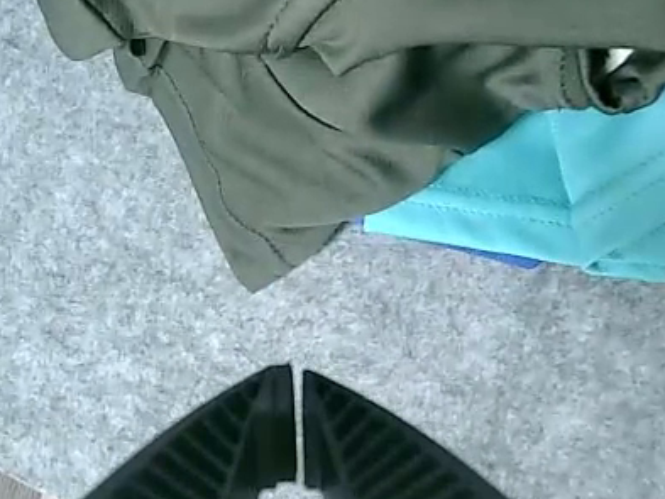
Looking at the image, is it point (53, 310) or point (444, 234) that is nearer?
point (444, 234)

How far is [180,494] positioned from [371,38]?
114 millimetres

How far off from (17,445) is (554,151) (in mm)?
226

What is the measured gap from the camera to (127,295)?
0.919ft

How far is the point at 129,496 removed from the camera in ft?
0.315

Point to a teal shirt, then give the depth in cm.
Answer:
(647, 173), 19.6 cm

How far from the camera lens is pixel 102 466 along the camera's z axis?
0.939 ft

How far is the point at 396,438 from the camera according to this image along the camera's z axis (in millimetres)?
110

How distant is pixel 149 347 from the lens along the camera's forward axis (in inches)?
10.98

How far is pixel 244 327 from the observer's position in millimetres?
268

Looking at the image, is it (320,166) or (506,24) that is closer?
(506,24)

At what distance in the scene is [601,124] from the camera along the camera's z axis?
0.666 feet

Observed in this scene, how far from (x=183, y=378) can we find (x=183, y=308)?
25mm

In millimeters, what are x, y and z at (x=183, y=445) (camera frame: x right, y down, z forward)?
(-21, 28, 107)

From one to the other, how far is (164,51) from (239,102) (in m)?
0.036

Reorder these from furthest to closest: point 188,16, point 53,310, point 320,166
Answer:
point 53,310 → point 320,166 → point 188,16

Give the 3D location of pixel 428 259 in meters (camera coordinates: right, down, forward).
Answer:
(0.031, 0.003, 0.248)

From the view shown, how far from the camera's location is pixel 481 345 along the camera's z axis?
0.245 meters
